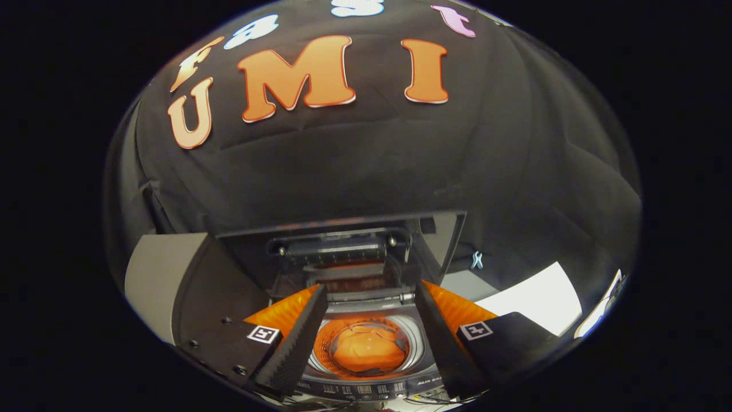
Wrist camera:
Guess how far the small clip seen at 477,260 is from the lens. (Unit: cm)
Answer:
about 100.2 centimetres
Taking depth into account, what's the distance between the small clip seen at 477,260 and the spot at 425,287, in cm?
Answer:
about 110.2 centimetres
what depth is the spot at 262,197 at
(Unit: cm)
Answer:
about 64.9 centimetres
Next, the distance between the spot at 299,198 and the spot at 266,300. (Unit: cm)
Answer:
about 44.6 centimetres
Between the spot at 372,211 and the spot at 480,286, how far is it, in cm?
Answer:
about 85.2 centimetres
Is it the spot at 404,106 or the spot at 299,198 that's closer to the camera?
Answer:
the spot at 404,106
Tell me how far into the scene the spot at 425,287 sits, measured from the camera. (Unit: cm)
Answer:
about 13.5 centimetres
